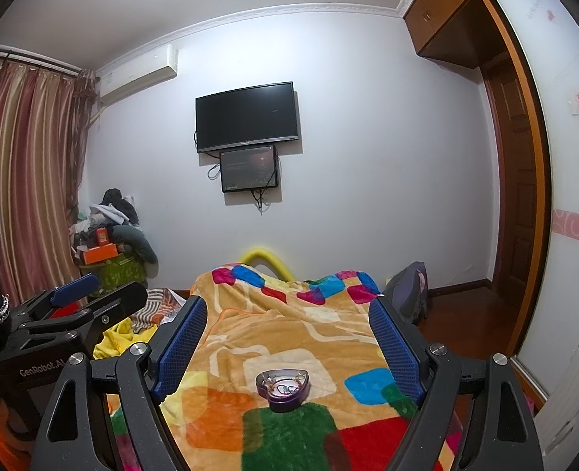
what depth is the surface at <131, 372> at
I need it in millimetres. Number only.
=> 66
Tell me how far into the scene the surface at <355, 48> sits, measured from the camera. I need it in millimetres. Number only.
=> 1415
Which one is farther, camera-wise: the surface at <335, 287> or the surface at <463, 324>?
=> surface at <463, 324>
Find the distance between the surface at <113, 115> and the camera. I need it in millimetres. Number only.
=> 1614
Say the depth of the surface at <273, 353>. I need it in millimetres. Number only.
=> 519
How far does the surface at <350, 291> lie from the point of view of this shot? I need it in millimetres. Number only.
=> 935
